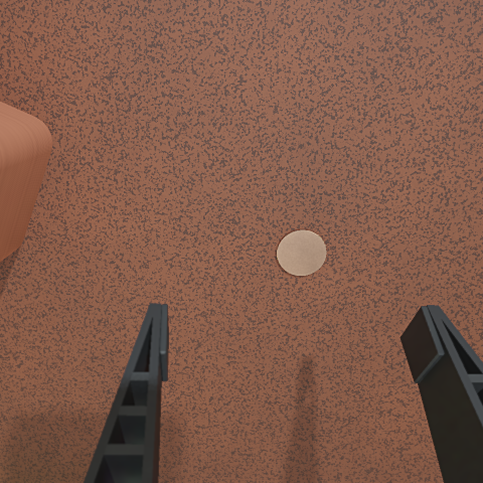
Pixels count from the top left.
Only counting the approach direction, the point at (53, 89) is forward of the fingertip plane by 10.7 cm.
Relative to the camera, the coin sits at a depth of 20.9 cm.
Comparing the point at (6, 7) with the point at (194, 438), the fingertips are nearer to the point at (194, 438).
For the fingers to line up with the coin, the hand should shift 2.0 cm to the right.
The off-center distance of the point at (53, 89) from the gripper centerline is 8.4 cm to the left.
